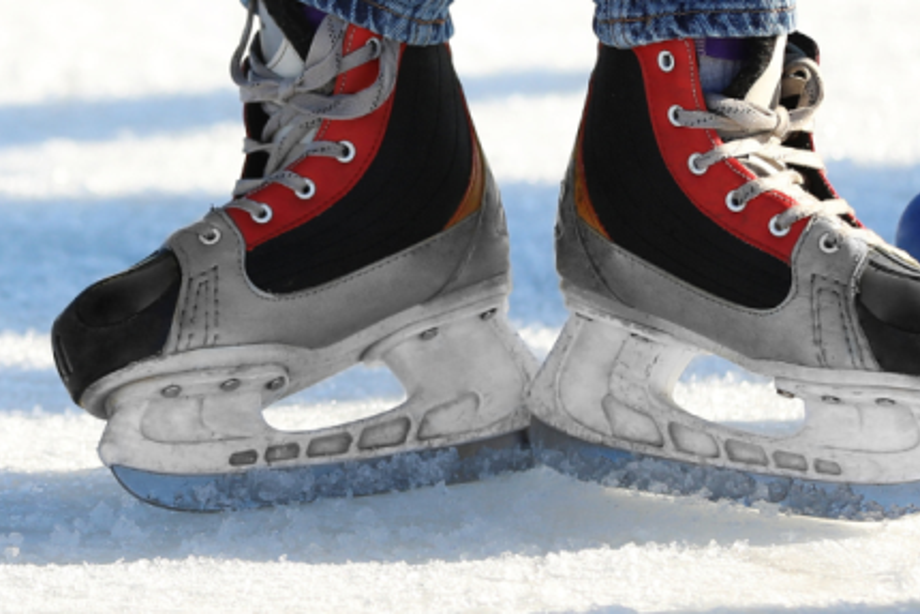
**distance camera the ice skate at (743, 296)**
1.30 meters

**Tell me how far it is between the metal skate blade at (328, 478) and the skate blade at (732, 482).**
0.18 meters

